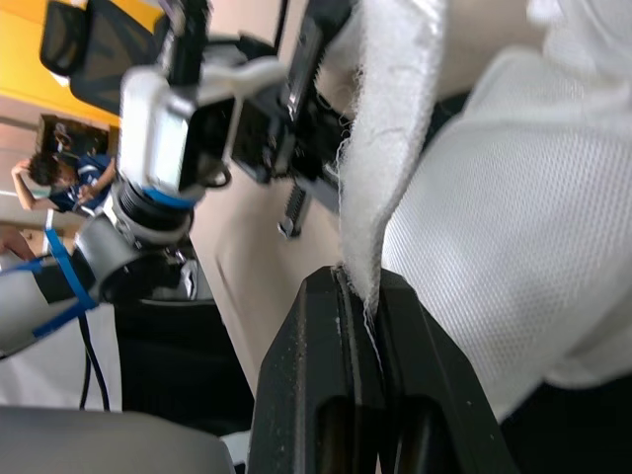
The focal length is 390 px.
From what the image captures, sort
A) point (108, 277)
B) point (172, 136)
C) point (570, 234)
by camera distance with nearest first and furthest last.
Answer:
point (570, 234) → point (172, 136) → point (108, 277)

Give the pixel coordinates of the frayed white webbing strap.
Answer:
[390, 148]

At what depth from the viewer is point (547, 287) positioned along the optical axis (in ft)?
0.334

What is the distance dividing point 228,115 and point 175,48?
37mm

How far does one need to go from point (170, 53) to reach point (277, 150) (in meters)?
0.061

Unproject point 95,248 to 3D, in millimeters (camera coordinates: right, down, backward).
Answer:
(-175, 6, -301)

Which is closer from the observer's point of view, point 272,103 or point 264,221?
point 272,103

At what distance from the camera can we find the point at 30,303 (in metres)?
0.291

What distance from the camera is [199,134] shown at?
162mm

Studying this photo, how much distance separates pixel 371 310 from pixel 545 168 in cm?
8.0

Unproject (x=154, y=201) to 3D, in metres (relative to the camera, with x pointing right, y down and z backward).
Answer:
(-0.120, -0.028, -0.282)

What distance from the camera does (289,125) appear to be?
18.4cm

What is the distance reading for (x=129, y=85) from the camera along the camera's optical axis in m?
0.150

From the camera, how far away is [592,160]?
0.102 metres

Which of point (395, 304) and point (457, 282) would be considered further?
point (457, 282)

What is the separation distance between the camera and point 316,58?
17.5 cm

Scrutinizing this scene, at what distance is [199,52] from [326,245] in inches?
5.17

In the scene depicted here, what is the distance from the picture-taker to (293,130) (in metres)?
0.187
